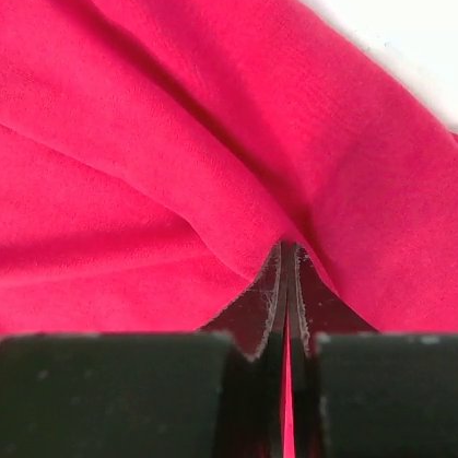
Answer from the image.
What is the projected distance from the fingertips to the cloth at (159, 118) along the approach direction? 30 millimeters
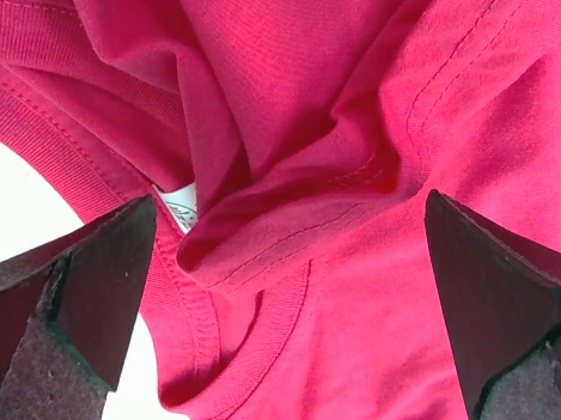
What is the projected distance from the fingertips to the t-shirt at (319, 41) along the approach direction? 25 millimeters
